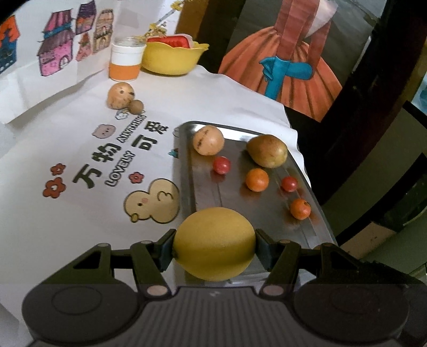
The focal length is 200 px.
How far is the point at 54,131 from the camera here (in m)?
0.228

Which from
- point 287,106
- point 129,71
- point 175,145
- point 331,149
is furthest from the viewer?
point 331,149

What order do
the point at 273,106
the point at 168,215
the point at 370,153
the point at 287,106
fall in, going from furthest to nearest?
the point at 287,106 > the point at 370,153 > the point at 273,106 > the point at 168,215

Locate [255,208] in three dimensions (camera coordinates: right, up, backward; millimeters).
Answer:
(54, -30, -256)

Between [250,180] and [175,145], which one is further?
[175,145]

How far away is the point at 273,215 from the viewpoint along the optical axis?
0.256 m

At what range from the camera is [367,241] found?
0.689m

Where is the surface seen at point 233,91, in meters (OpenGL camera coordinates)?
(0.054, 0.281, -0.545)

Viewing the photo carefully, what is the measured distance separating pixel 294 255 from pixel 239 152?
262 mm

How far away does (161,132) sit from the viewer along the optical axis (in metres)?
0.306

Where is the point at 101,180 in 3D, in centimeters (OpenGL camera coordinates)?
(-13.5, 0.6, -20.9)

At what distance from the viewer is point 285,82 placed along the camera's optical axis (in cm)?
81.7

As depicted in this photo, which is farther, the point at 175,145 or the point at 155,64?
the point at 155,64

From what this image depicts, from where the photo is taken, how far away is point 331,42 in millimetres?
615

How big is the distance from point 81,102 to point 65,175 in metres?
0.202

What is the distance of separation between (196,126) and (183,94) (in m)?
0.161

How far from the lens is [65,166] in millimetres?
200

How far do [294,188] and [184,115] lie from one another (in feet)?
0.791

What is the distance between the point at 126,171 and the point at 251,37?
81.7 centimetres

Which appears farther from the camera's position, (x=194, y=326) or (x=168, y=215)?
(x=168, y=215)

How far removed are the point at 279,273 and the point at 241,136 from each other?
311 mm

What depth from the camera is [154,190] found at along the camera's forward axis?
0.225m

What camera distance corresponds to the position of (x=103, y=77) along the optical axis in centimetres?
37.9
